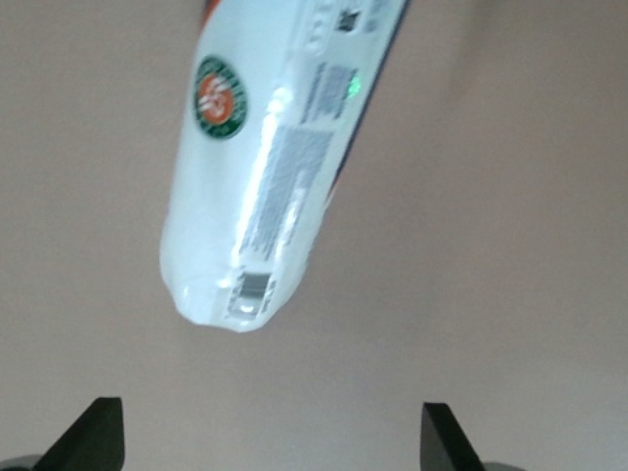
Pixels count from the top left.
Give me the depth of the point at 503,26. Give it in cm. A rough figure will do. The depth is 23cm.
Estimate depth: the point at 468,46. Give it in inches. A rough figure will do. The camera is 9in from the point at 468,46.
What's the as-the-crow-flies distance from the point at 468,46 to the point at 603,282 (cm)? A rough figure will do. Around 18cm, point to point.
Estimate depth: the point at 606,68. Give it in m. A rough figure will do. Roughly 0.25m from the viewpoint.
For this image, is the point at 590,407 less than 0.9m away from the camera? Yes
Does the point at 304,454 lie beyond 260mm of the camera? Yes
